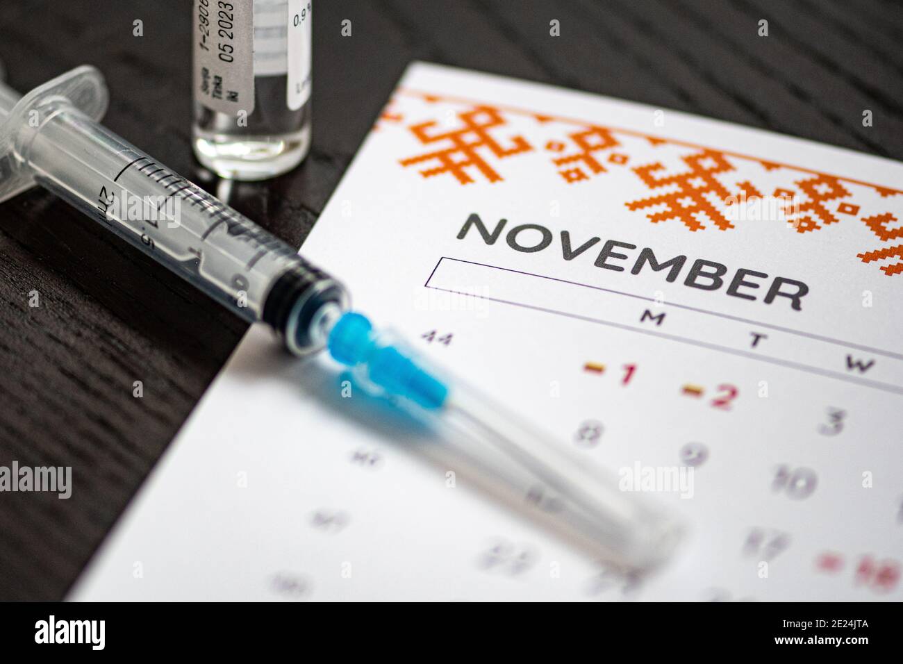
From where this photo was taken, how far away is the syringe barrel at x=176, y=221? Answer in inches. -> 7.5 inches
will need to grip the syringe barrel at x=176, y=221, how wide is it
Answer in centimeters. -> 1.0 centimeters
